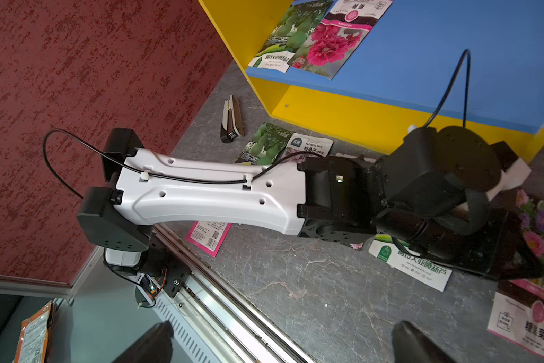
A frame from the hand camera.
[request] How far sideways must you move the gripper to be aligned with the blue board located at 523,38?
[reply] 29.8 centimeters to the right
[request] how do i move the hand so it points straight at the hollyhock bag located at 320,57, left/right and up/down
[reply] 7.3 centimeters to the right and 12.0 centimeters up
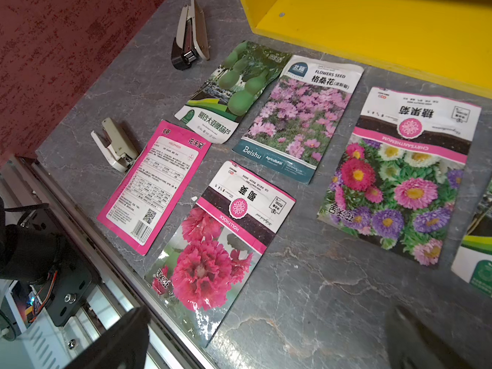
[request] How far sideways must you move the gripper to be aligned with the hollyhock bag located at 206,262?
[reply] 6.7 centimeters to the left
